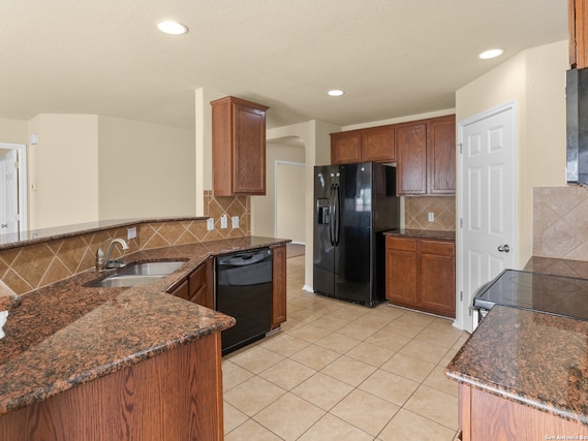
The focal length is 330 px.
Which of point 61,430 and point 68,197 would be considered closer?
point 61,430

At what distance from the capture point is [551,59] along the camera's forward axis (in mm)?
2198

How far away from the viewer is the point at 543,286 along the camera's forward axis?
60.4 inches

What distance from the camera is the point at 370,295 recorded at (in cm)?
385

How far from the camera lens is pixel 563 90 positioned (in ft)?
7.08

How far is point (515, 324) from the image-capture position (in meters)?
1.08

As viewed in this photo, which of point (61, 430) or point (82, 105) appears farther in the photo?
point (82, 105)

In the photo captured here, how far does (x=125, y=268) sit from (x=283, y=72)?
1.90m

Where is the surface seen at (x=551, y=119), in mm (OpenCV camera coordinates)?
(1736, -683, 2210)

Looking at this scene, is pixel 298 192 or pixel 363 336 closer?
pixel 363 336

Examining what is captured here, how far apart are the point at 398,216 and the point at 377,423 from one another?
2809 mm

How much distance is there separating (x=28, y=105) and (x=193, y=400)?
408 centimetres

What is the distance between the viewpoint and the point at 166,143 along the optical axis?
15.9 feet

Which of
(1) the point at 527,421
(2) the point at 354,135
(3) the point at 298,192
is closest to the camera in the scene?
(1) the point at 527,421

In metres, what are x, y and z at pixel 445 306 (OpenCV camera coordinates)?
(1.58, 0.89, 3.44)

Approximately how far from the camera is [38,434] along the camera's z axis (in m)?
0.82

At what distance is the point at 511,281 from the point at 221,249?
2.02m

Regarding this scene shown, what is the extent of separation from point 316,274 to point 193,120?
2605 mm

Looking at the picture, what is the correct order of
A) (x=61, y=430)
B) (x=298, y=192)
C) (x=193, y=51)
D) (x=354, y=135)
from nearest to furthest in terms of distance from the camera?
(x=61, y=430) < (x=193, y=51) < (x=354, y=135) < (x=298, y=192)

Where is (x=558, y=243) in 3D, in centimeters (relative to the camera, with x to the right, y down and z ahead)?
(177, 15, 219)

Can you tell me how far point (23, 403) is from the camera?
726mm

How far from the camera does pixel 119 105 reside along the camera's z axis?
373 cm

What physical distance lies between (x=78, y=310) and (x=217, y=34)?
1751 millimetres
